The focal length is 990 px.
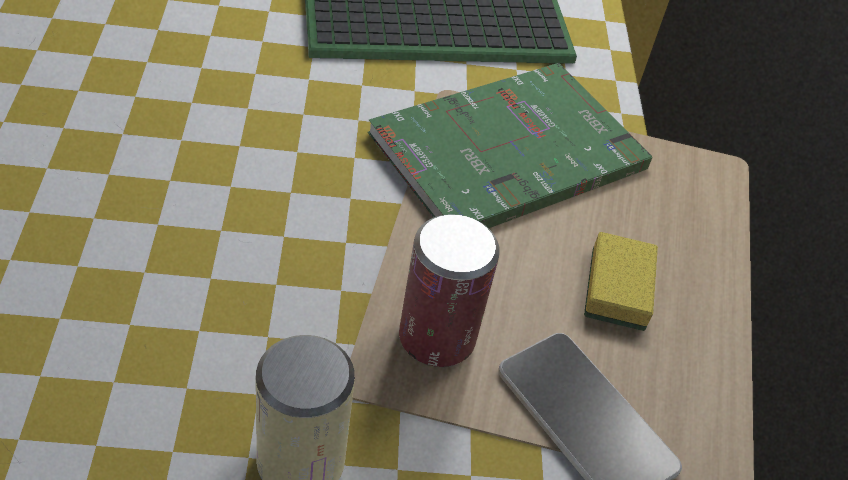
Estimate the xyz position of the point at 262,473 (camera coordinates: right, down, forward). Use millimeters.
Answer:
(-118, 171, 722)

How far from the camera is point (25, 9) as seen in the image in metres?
1.073

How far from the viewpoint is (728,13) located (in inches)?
70.18

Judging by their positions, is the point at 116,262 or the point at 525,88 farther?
the point at 525,88

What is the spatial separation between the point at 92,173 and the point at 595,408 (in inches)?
19.91

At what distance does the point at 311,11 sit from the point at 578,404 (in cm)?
55.7

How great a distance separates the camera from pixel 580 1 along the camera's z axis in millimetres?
1212

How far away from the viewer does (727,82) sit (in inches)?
69.07

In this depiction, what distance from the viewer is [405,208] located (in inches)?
36.89

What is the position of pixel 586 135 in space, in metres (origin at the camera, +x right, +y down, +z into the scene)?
(0.167, -0.107, 1.013)

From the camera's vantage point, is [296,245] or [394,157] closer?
[296,245]

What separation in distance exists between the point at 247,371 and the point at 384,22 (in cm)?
47.8

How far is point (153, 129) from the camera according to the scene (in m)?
0.972

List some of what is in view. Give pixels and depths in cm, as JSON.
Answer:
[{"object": "can", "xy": [447, 289], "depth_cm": 74.0}, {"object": "keyboard", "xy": [439, 30], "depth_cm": 110.9}]

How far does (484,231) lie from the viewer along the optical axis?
76.1 centimetres

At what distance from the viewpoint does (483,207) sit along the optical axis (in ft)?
3.037

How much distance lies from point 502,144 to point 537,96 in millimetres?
91

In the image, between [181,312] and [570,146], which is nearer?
[181,312]
